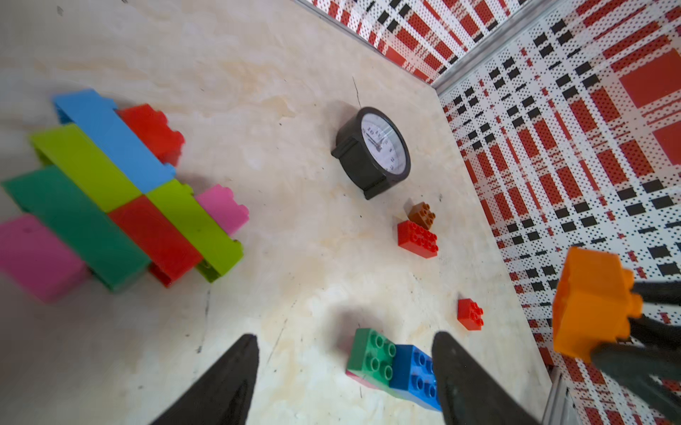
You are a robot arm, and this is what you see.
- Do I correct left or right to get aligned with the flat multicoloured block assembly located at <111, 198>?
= left
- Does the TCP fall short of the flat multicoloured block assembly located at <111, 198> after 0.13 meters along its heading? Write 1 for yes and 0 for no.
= 0
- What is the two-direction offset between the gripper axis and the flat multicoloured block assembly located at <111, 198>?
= left: 0.126 meters, up: 0.035 meters
